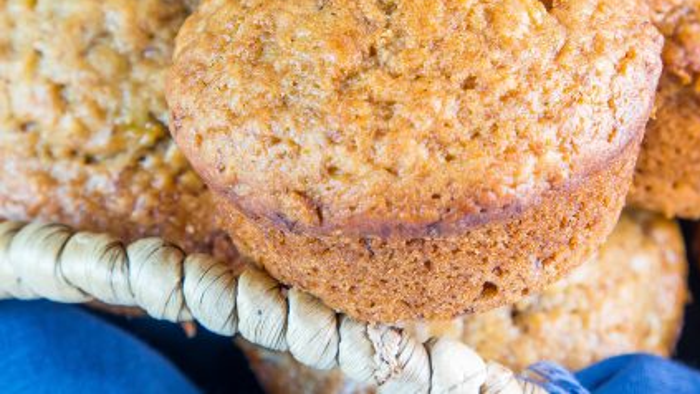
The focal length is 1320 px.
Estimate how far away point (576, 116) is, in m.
0.188
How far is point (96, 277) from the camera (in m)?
0.200
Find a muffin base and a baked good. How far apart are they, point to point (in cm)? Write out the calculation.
Muffin base: pixel (442, 255), depth ≈ 19.0 cm
Baked good: pixel (416, 105), depth ≈ 18.4 cm
Difference across the image ≈ 2.2 cm
Depth difference = 19.0 - 18.4 = 0.6 cm
Total distance = √(difference across the image² + depth difference²) = √(2.2² + 0.6²) = 2.3 cm
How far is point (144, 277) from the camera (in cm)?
20.0
